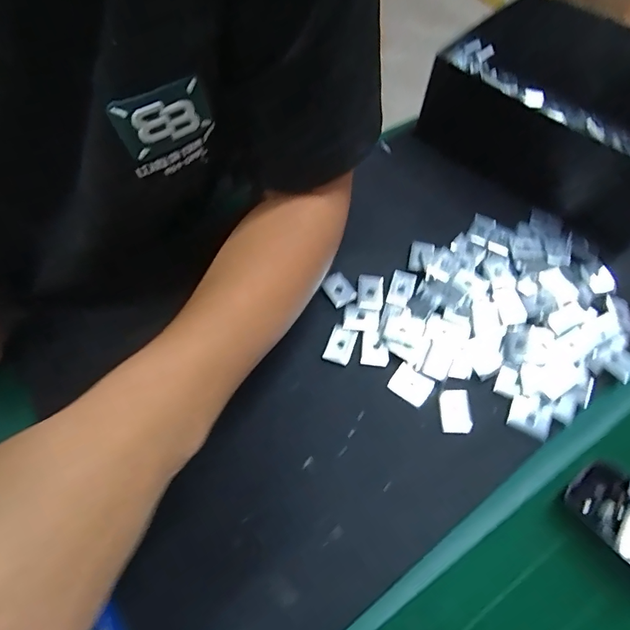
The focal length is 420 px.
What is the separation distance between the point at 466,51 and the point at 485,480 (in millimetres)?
399

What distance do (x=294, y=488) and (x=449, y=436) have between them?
4.39 inches

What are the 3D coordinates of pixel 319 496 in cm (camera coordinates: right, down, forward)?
(0.3, 11.6, 27.0)

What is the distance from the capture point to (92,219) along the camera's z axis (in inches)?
10.16

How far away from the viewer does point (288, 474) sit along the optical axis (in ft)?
0.906

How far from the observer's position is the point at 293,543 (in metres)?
0.256

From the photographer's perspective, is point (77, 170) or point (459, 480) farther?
point (459, 480)

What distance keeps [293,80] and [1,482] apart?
0.216 metres

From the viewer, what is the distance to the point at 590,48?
55.2cm

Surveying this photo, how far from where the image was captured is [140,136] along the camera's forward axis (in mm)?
206

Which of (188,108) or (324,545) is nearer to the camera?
(188,108)

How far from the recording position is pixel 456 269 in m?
0.348

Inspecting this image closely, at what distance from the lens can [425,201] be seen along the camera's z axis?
438mm

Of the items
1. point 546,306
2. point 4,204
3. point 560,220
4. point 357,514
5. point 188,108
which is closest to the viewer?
point 188,108

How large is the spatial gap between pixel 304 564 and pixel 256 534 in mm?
33

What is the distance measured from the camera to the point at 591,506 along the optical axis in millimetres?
277

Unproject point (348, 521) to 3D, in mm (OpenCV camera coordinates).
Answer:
(21, 128, 263)

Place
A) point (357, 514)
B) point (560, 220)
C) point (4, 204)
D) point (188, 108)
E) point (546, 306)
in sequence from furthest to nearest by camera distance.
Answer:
1. point (560, 220)
2. point (546, 306)
3. point (357, 514)
4. point (4, 204)
5. point (188, 108)

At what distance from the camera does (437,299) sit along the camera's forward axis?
0.331 m

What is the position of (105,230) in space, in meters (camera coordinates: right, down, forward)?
(-0.132, -0.053, 0.267)

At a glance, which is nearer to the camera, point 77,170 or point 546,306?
point 77,170

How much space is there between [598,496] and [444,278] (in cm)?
18.0
